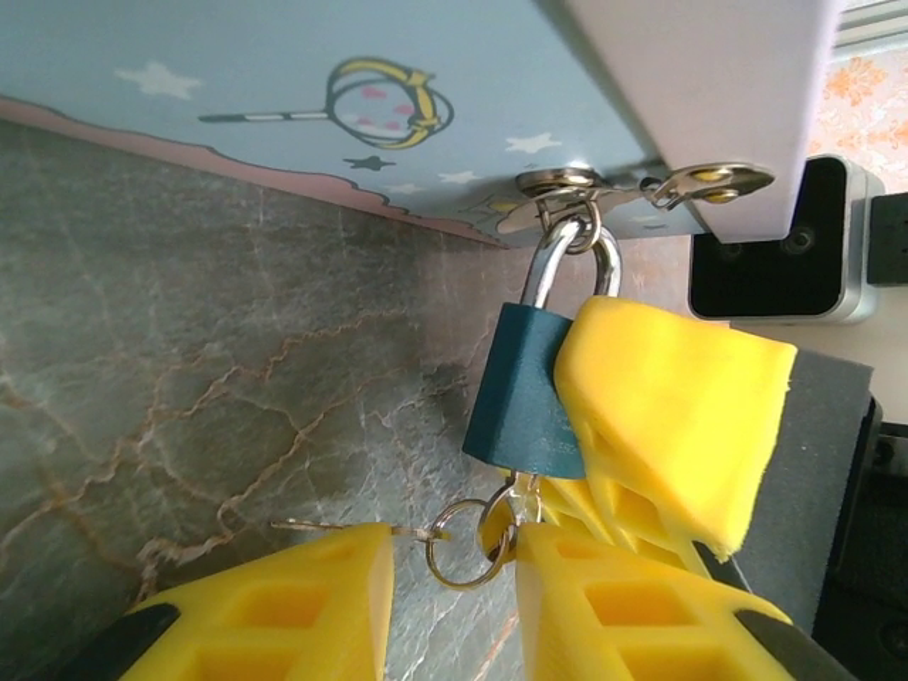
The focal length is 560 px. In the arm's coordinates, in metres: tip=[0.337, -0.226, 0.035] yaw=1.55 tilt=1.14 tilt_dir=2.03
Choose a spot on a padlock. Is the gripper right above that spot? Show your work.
Padlock: pixel (519, 386)
Where the gripper would land: (454, 548)
Gap right in the image ≈ -0.006 m, ignoring height (the point only appears right of the landing spot because of the viewpoint)
Gap up in the image ≈ 0.029 m
Image right, in the arm's axes = (cos(yaw), sin(yaw)) = (cos(1.55), sin(1.55)) = (0.021, 1.000)
Image up, in the arm's axes = (-sin(yaw), cos(yaw)) = (-1.000, 0.021)
Move = gap right × image right + gap up × image up = -0.006 × (0.021, 1.000) + 0.029 × (-1.000, 0.021) = (-0.029, -0.005) m
New position = tip + move = (0.337, -0.226) + (-0.029, -0.005) = (0.308, -0.231) m
Length of the move = √((-0.029)² + (-0.005)²) = 0.029 m
Lined up (within 0.02 m)? 0.029 ≥ 0.02, so no
